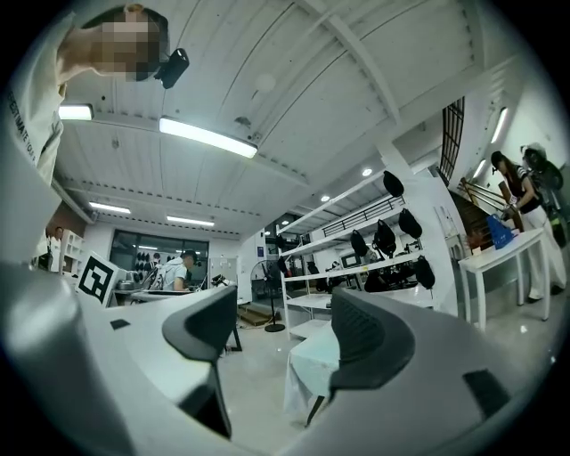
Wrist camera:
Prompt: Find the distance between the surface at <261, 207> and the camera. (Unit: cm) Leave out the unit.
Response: 362.7

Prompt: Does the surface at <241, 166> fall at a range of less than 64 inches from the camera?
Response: No

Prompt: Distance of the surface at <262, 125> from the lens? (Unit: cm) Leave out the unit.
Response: 157.7

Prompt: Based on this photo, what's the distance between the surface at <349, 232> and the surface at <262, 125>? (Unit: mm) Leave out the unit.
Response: 1754

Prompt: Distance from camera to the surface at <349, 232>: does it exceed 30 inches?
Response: Yes

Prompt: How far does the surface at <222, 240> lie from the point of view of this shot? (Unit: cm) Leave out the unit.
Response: 501.9

